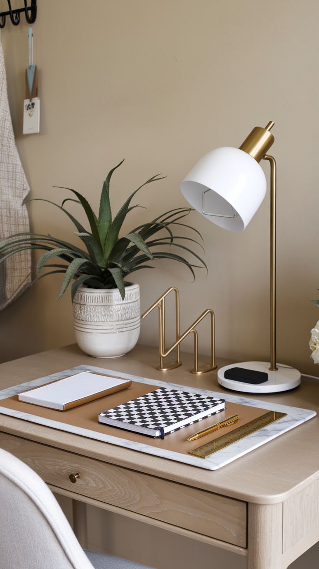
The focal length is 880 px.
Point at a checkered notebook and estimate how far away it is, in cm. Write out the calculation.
Pixel: (161, 411)
Edges: (98, 420), (223, 403)
Apparent size = √((223 − 98)² + (420 − 403)²) = 126 px
Physical size ≈ 19.9 cm
Distance from the camera = focal length × physical size / apparent size = 880 × 19.9 / 126 = 139.0 cm
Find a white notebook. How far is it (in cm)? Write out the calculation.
Pixel: (73, 391)
Edges: (18, 400), (130, 380)
Apparent size = √((130 − 18)² + (400 − 380)²) = 114 px
Physical size ≈ 19.2 cm
Distance from the camera = focal length × physical size / apparent size = 880 × 19.2 / 114 = 148.2 cm
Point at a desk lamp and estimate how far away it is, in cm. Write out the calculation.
Pixel: (233, 210)
Edges: (231, 148), (262, 392)
Apparent size = √((262 − 231)² + (392 − 148)²) = 246 px
Physical size ≈ 41.1 cm
Distance from the camera = focal length × physical size / apparent size = 880 × 41.1 / 246 = 147.0 cm
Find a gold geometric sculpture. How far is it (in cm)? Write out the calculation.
Pixel: (182, 337)
Edges: (160, 296), (201, 373)
Apparent size = √((201 − 160)² + (373 − 296)²) = 87 px
Physical size ≈ 16.3 cm
Distance from the camera = focal length × physical size / apparent size = 880 × 16.3 / 87 = 164.9 cm
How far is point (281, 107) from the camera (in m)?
1.621
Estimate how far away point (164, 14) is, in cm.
176.7
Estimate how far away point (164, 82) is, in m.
1.784
